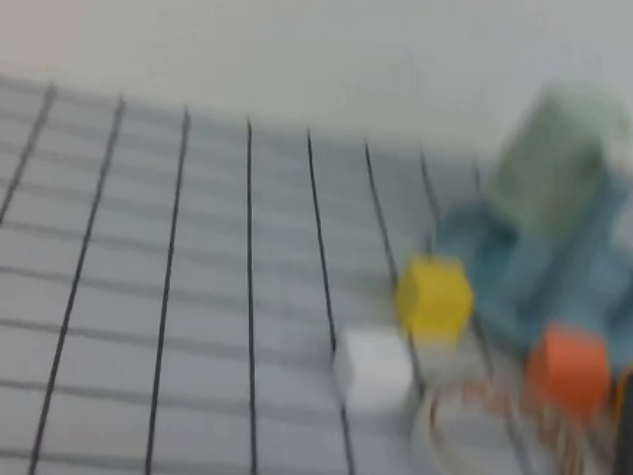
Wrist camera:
What's the minimum gripper opening that fits around the orange block at pixel (568, 370)? Reply in plain English.
To fit around the orange block at pixel (568, 370), the fingers should spread 4.7 cm.
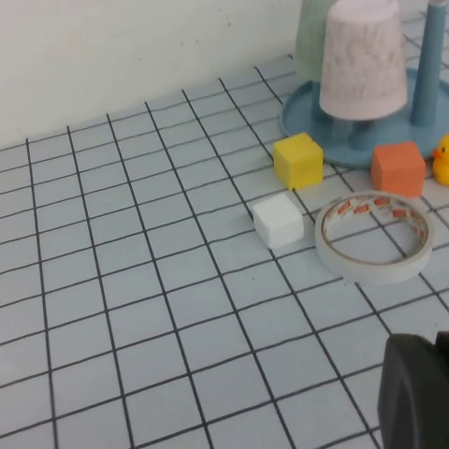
What's the minimum gripper opening that fits around the tape roll at pixel (363, 271)? Reply in plain English.
To fit around the tape roll at pixel (363, 271), the fingers should spread 8.8 cm.
